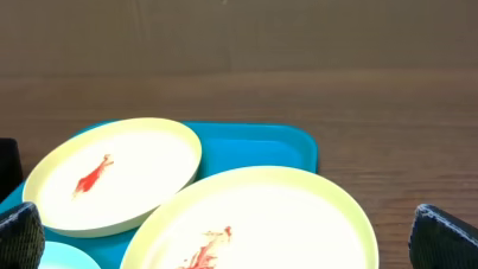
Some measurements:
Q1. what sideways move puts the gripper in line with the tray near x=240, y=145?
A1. 0.016 m to the right.

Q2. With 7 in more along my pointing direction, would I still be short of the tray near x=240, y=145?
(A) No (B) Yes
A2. B

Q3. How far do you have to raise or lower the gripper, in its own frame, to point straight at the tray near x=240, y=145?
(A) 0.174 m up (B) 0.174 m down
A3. B

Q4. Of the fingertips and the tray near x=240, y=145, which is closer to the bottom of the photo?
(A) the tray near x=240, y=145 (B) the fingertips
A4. B

